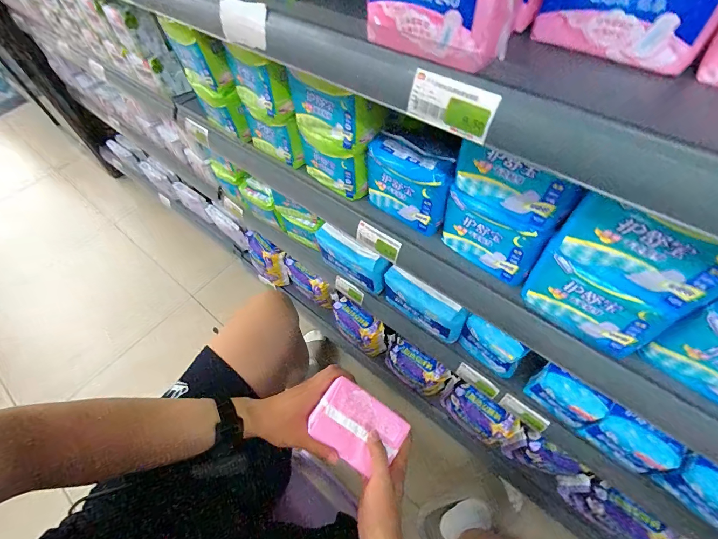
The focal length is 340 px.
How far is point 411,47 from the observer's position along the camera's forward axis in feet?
0.987

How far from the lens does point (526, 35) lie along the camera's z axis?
31.4 cm

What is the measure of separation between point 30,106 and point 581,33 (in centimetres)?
246.0

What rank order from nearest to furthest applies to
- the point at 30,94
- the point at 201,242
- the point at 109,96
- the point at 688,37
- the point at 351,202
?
the point at 688,37 → the point at 351,202 → the point at 109,96 → the point at 201,242 → the point at 30,94

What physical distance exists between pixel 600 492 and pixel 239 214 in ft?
3.297

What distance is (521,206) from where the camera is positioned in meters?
0.380

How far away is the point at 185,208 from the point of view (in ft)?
4.108

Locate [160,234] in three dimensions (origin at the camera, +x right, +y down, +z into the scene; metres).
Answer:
(-0.791, -0.139, 1.372)

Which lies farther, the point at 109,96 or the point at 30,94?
the point at 30,94

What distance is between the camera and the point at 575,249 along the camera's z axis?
34.4 centimetres

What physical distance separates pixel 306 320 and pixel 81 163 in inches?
50.53

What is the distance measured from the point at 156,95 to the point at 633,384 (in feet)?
3.275

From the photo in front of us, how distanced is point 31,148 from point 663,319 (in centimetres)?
246.4

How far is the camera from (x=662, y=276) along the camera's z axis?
30.7cm

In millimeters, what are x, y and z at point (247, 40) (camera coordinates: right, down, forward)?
(-130, -266, 399)

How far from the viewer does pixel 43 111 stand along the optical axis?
67.35 inches

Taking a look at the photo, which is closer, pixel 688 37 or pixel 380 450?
pixel 688 37

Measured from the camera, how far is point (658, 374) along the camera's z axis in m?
0.385

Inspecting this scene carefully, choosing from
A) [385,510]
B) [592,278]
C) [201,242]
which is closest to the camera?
[592,278]

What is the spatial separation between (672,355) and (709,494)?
271 mm

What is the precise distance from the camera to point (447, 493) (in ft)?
2.791

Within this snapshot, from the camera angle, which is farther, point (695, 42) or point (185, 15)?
point (185, 15)

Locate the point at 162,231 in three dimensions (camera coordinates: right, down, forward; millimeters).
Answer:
(-780, -151, 1364)
